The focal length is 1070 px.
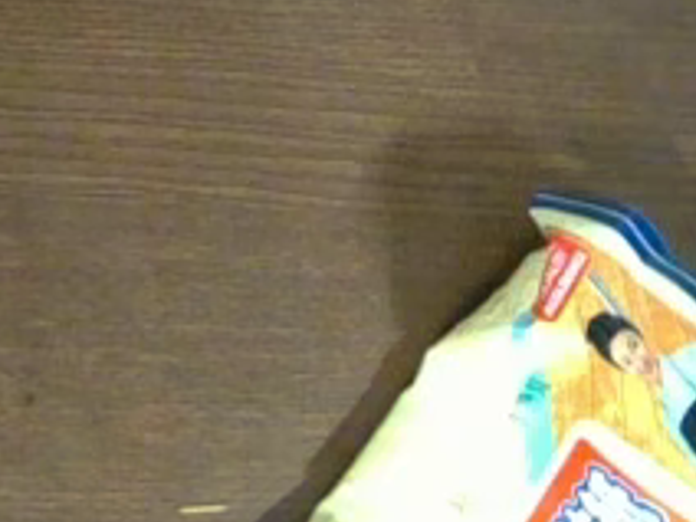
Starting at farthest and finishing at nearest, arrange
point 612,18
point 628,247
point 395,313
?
point 612,18, point 395,313, point 628,247

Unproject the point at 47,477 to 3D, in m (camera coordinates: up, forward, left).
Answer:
(-0.076, 0.363, 0.105)

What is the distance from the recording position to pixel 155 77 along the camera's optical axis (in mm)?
381

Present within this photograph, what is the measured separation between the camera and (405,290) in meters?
0.397

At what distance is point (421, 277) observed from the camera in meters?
0.399

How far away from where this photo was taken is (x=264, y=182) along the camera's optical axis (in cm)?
38.8

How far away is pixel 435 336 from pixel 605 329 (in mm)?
64

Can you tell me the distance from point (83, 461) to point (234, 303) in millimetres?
77

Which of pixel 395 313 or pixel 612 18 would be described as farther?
pixel 612 18

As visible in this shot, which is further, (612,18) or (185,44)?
(612,18)

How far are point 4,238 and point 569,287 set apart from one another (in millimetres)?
192

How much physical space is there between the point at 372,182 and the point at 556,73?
82mm

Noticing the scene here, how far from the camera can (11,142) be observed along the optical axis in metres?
0.367

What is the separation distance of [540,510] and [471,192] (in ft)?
0.378

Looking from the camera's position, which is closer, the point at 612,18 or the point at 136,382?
the point at 136,382

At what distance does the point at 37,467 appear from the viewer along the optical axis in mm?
362

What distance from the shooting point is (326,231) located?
0.392 metres

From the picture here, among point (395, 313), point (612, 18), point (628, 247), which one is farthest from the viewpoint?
point (612, 18)

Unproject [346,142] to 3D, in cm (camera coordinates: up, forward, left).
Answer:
(4.3, 39.6, 0.2)

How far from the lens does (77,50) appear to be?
0.375 m

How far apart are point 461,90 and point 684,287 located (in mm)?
105

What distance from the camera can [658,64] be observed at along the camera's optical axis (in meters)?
0.426

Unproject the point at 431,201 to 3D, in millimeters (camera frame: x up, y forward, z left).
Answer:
(22, 402, -29)
